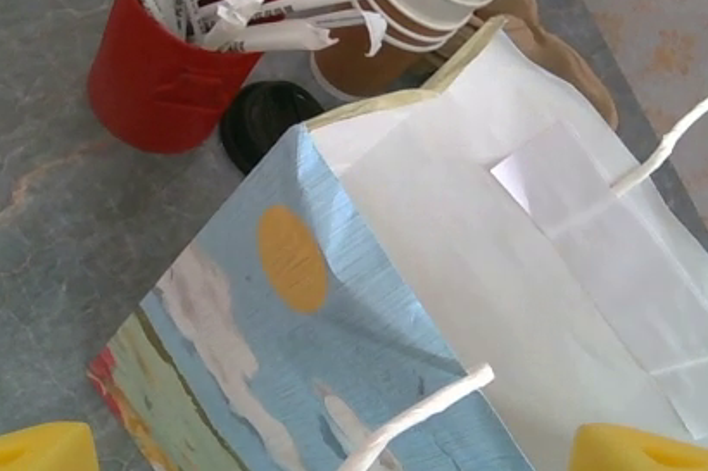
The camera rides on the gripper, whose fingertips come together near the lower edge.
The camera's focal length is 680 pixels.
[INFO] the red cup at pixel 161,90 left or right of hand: left
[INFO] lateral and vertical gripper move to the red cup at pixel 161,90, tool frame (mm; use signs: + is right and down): [-98, 38]
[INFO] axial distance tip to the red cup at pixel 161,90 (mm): 304
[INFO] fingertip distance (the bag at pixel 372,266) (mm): 72
